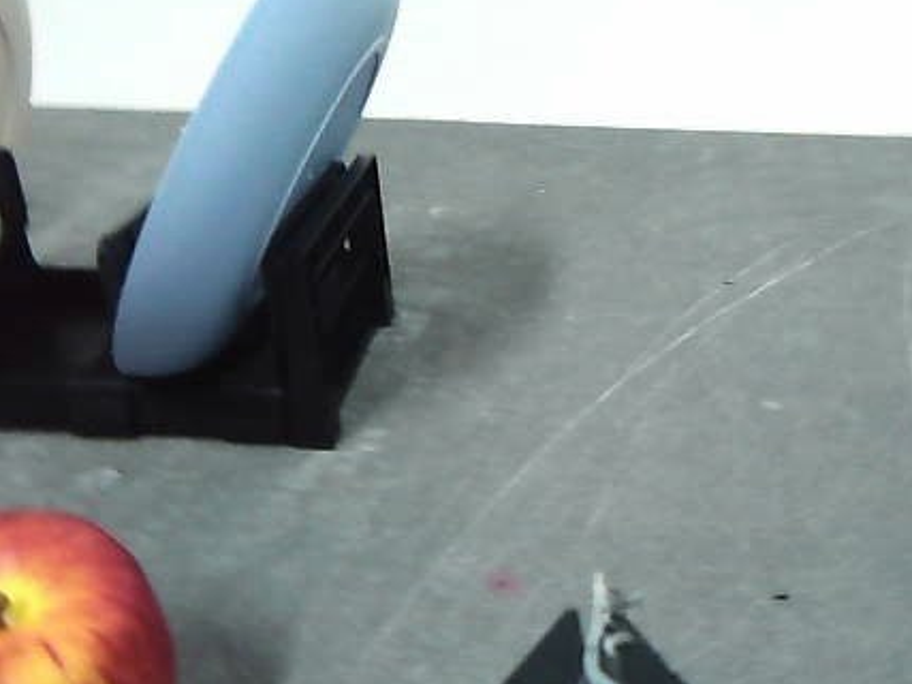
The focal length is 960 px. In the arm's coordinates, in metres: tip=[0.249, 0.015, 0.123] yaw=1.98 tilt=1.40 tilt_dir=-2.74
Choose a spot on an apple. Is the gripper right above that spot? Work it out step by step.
Apple: pixel (11, 678)
Where the gripper would land: below the image
Gap right in the image ≈ -0.117 m
Gap up in the image ≈ 0.043 m
Image right, in the arm's axes = (cos(yaw), sin(yaw)) = (cos(1.98), sin(1.98)) = (-0.398, 0.917)
Image up, in the arm's axes = (-sin(yaw), cos(yaw)) = (-0.917, -0.398)
Move = gap right × image right + gap up × image up = -0.117 × (-0.398, 0.917) + 0.043 × (-0.917, -0.398) = (0.007, -0.124) m
New position = tip + move = (0.249, 0.015) + (0.007, -0.124) = (0.256, -0.109) m
Distance to move = √(0.007² + (-0.124)²) = 0.124 m
Lined up (within 0.02 m)? 0.124 ≥ 0.02, so no
